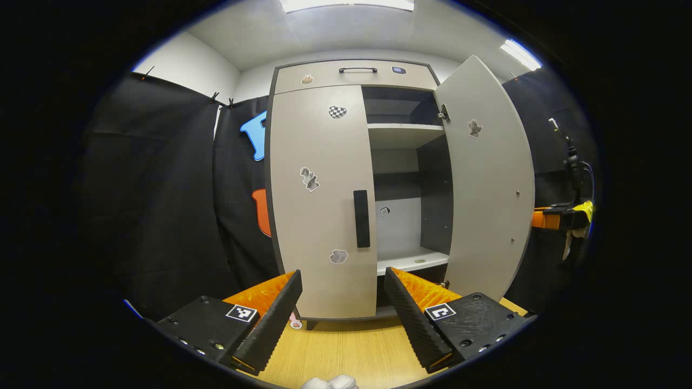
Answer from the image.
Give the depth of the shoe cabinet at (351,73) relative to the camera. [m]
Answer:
around 0.402 m
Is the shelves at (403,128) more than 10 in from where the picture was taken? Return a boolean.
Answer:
true
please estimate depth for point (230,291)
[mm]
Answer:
around 715 mm
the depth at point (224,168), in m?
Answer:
around 0.857 m
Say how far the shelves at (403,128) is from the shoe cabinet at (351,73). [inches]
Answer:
around 10.2 in
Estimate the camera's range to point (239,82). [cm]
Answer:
around 105.0 cm
